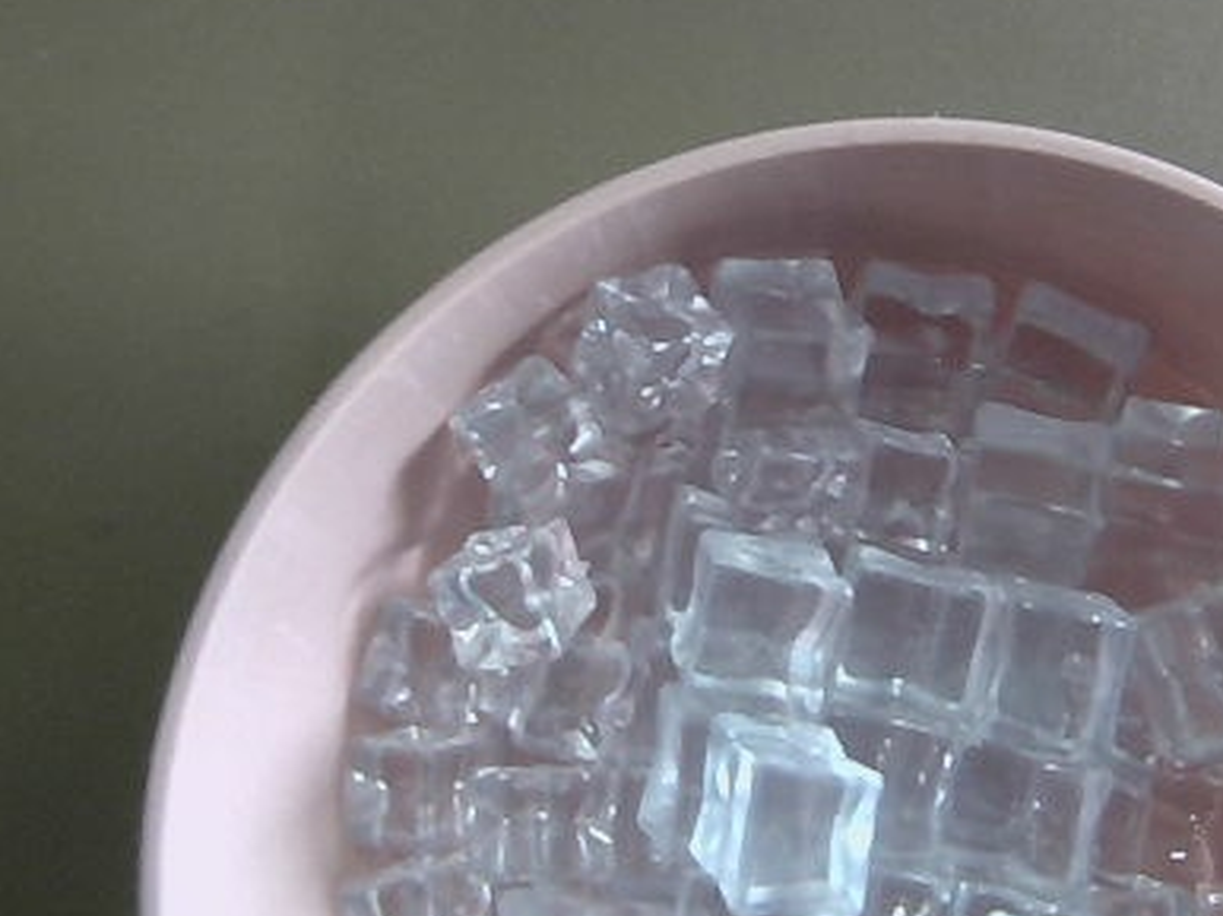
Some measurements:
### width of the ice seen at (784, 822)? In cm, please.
2.8cm

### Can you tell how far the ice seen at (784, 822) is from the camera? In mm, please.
236mm

